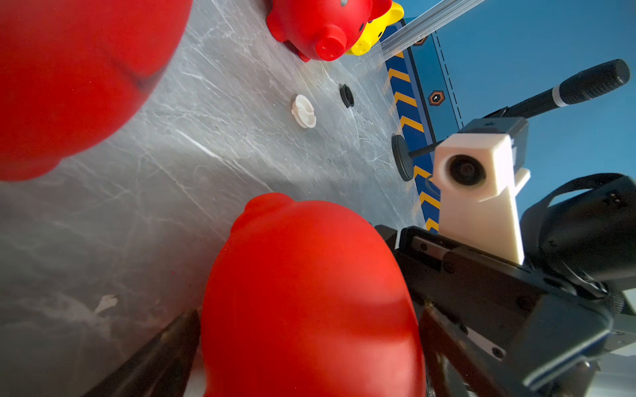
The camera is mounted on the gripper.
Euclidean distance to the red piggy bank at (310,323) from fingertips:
27 mm
